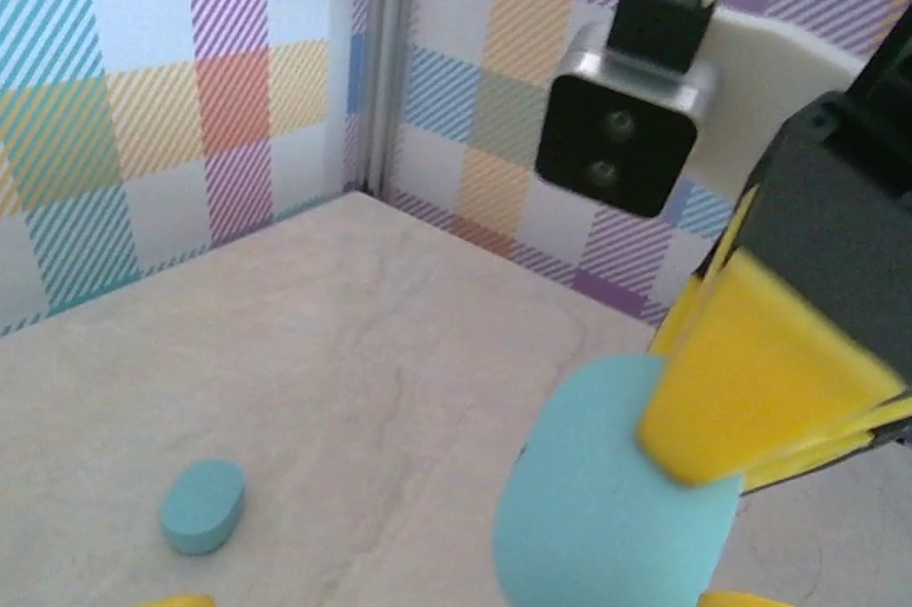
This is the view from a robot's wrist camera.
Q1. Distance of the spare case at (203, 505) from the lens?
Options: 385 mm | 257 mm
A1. 385 mm

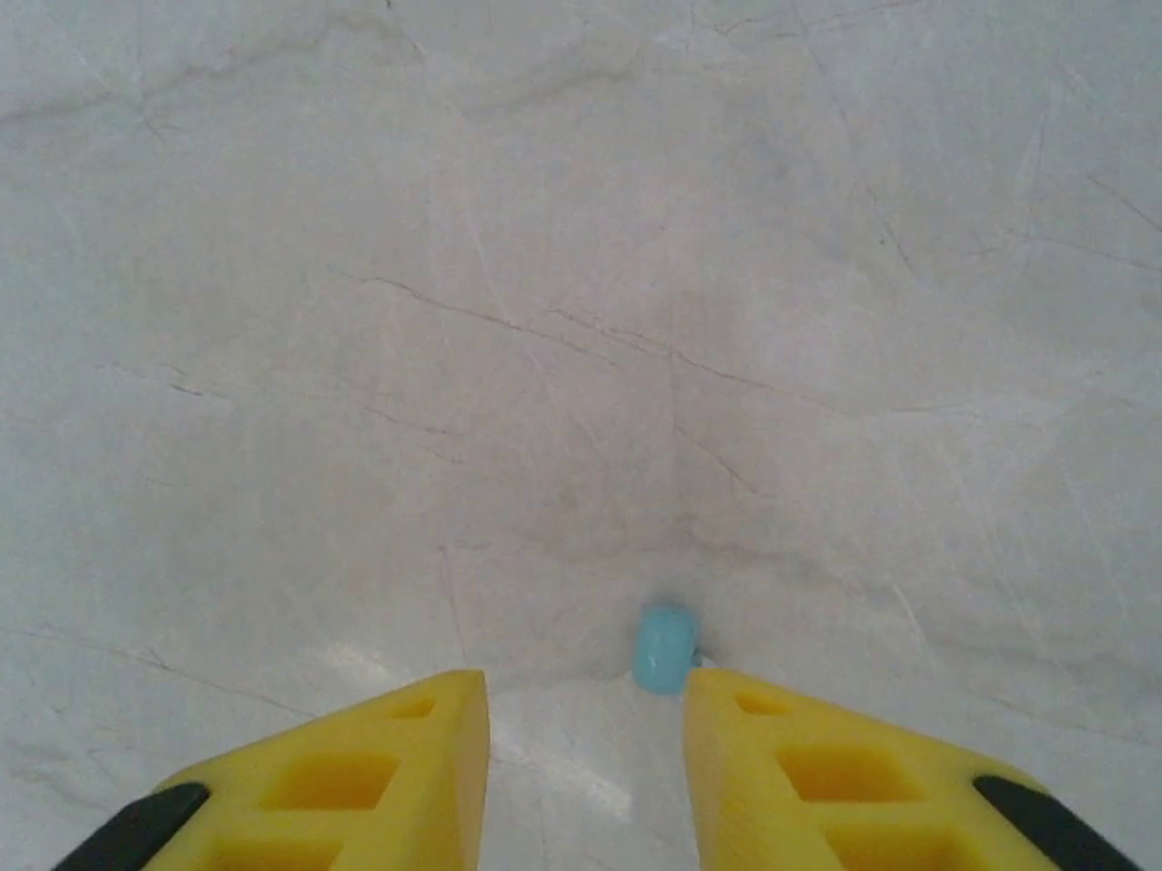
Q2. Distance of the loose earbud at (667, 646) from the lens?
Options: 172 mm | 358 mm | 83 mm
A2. 172 mm

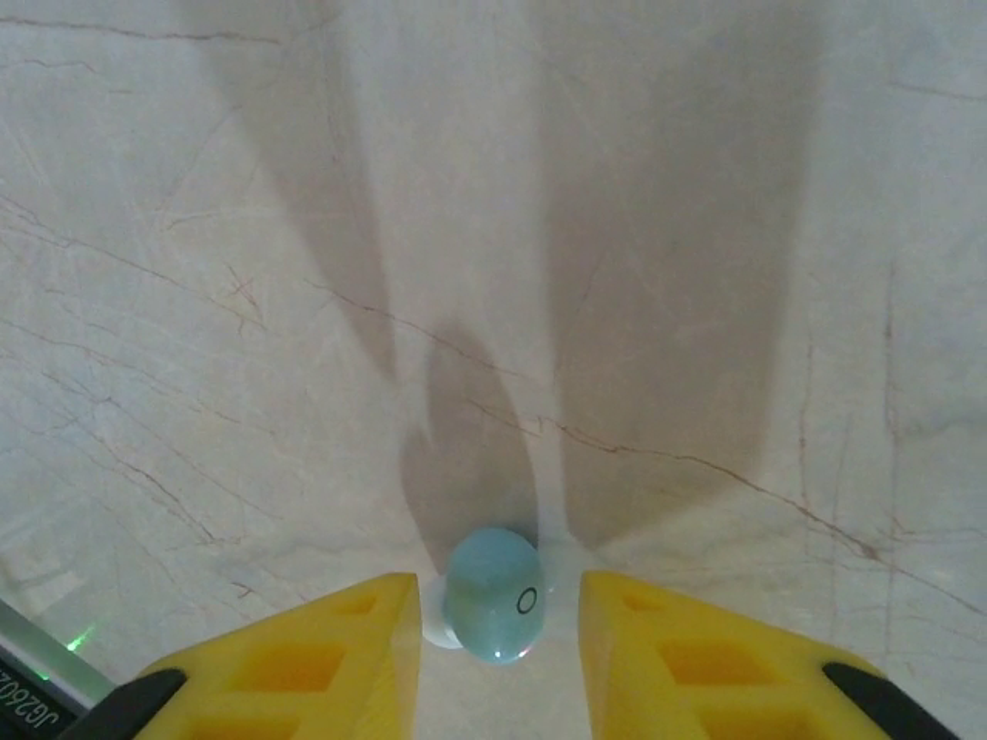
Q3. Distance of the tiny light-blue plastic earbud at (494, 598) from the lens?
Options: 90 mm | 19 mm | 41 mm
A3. 90 mm

